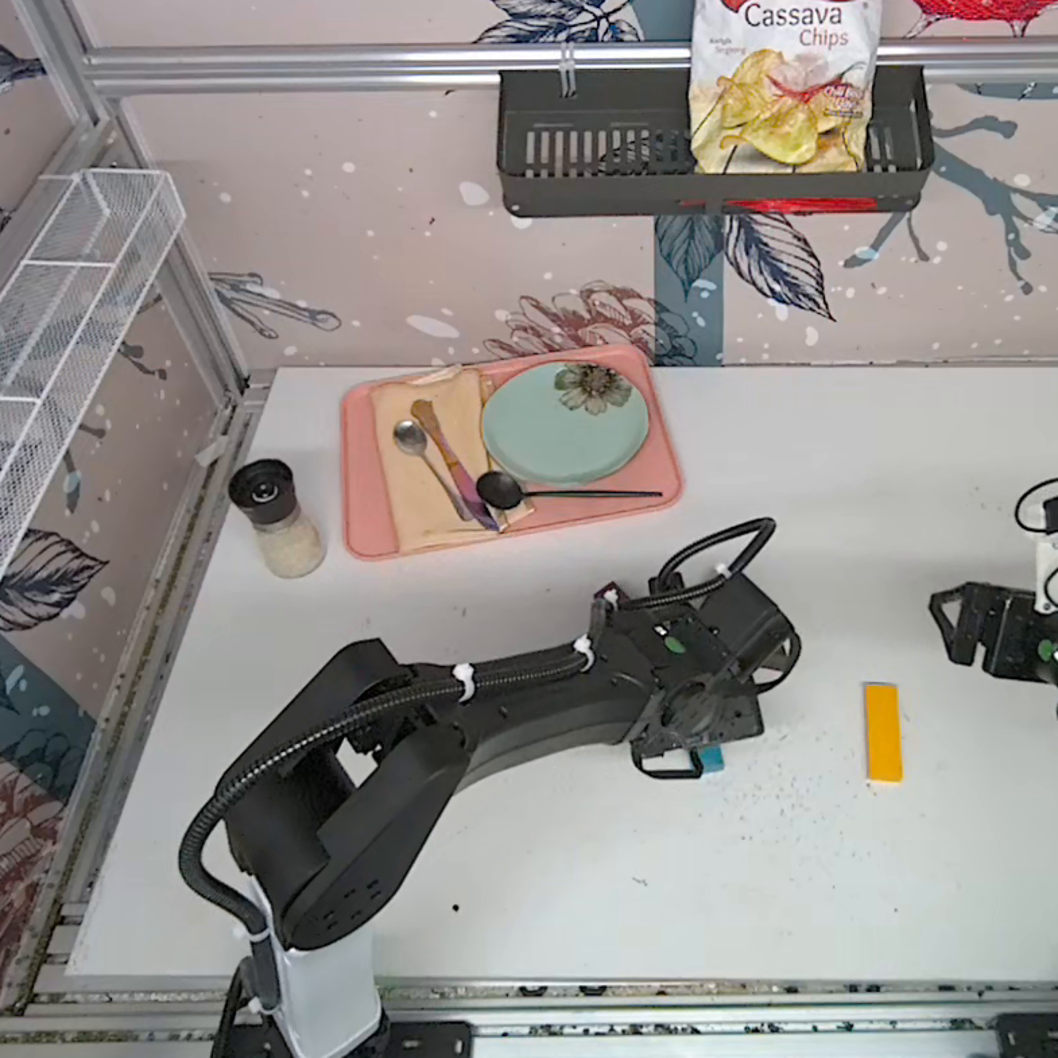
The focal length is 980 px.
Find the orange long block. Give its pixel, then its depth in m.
(886, 710), 0.943 m
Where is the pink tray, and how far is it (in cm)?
(654, 473), 112.2 cm
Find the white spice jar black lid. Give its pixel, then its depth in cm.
(287, 538), 101.2 cm
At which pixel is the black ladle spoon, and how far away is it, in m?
(493, 489), 1.087 m
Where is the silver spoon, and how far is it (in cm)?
(409, 436), 114.2 cm
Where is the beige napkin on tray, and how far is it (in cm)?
(429, 518), 107.7 cm
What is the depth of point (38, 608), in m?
0.902
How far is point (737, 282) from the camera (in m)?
1.192
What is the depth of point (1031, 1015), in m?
0.767
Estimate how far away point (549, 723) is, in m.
0.553
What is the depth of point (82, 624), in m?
0.968
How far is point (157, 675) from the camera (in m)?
0.999
